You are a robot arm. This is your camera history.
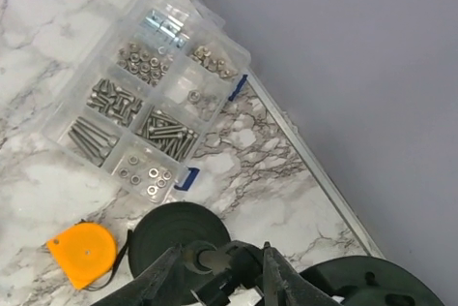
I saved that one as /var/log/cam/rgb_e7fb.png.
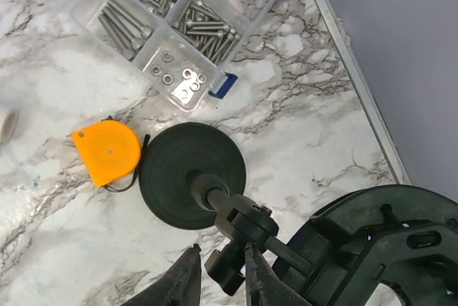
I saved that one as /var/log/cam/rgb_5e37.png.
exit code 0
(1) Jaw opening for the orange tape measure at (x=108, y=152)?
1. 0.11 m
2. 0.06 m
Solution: 2
